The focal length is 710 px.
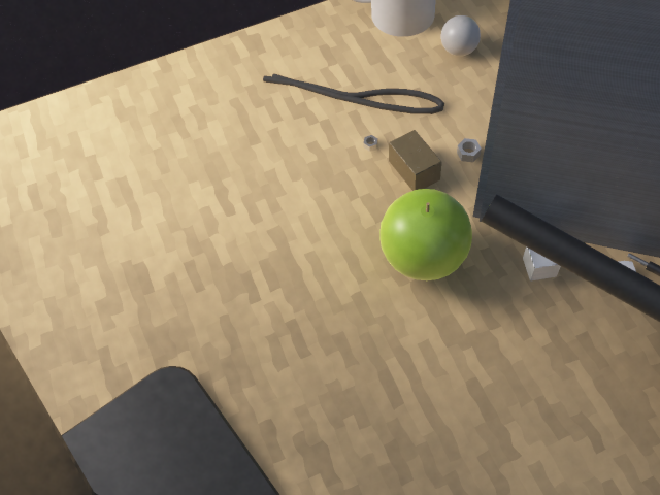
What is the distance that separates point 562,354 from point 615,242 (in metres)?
0.11

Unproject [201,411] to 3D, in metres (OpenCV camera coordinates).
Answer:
(-0.097, 0.125, 0.541)

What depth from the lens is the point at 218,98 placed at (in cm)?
71.9

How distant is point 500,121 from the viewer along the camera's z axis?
1.659ft

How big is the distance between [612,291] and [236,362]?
291mm

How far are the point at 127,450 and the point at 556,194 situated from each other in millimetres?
383

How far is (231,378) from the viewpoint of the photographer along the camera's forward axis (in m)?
0.56

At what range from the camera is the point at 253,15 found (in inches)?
39.62

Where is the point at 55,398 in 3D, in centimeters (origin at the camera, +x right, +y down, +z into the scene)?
(-21.6, 11.9, 56.7)

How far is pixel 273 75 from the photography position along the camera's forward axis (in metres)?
0.72

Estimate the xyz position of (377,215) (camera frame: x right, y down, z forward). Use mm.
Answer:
(43, -29, 632)

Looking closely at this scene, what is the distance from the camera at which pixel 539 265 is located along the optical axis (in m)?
0.57

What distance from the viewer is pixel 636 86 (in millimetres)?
442

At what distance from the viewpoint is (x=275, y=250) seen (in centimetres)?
62.2

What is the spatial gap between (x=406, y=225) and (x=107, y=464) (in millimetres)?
284

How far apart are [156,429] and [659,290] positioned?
0.37 metres

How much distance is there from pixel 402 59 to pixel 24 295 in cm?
42.5

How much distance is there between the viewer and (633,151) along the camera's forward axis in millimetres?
491
